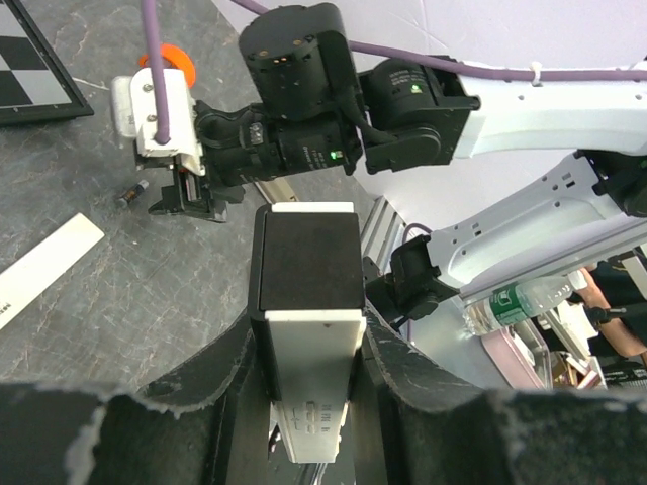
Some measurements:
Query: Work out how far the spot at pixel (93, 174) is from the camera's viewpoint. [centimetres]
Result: 40.9
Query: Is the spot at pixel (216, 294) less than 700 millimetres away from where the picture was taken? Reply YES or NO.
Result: YES.
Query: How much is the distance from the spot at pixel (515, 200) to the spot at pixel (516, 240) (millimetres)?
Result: 44
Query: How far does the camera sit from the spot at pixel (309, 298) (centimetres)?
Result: 8.7
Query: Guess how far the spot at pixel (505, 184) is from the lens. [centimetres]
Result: 79.1
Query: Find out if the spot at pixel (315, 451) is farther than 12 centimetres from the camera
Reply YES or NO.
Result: YES.
